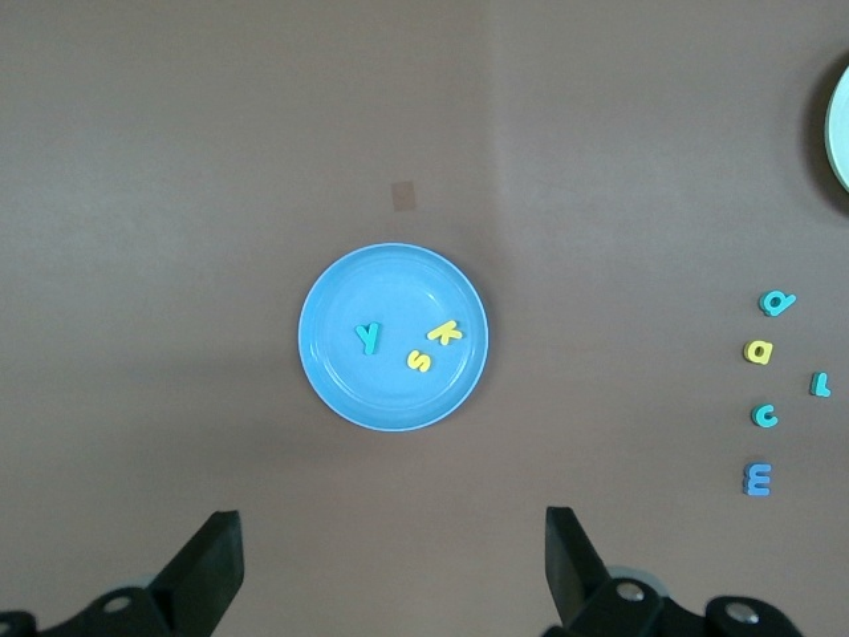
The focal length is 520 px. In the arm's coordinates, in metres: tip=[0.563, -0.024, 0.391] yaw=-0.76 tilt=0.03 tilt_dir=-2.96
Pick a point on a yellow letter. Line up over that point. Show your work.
Yellow letter: pixel (443, 332)
Going straight down, the gripper lands at: (426, 341)
Gap right in the picture ≈ 0.019 m
Gap up in the picture ≈ 0.009 m
Picture right, in the arm's axes = (cos(yaw), sin(yaw)) = (cos(-0.76), sin(-0.76)) = (0.725, -0.689)
Picture up, in the arm's axes = (-sin(yaw), cos(yaw)) = (0.689, 0.725)
Move = gap right · picture right + gap up · picture up = 0.019 · (0.725, -0.689) + 0.009 · (0.689, 0.725) = (0.020, -0.007) m
Target = tip + move = (0.563, -0.024) + (0.020, -0.007) = (0.583, -0.031) m
Distance to move = √(0.020² + (-0.007)²) = 0.021 m
Already lined up (within 0.02 m)? 0.021 ≥ 0.02, so no
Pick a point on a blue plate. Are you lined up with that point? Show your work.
Blue plate: pixel (393, 374)
Going straight down, the gripper lands at: (426, 341)
Gap right in the picture ≈ -0.036 m
Gap up in the picture ≈ -0.036 m
Picture right, in the arm's axes = (cos(yaw), sin(yaw)) = (cos(-0.76), sin(-0.76)) = (0.725, -0.689)
Picture up, in the arm's axes = (-sin(yaw), cos(yaw)) = (0.689, 0.725)
Move = gap right · picture right + gap up · picture up = -0.036 · (0.725, -0.689) + (-0.036) · (0.689, 0.725) = (-0.051, -0.001) m
Target = tip + move = (0.563, -0.024) + (-0.051, -0.001) = (0.512, -0.025) m
Distance to move = √((-0.051)² + (-0.001)²) = 0.051 m
Lined up (within 0.02 m)? 0.051 ≥ 0.02, so no
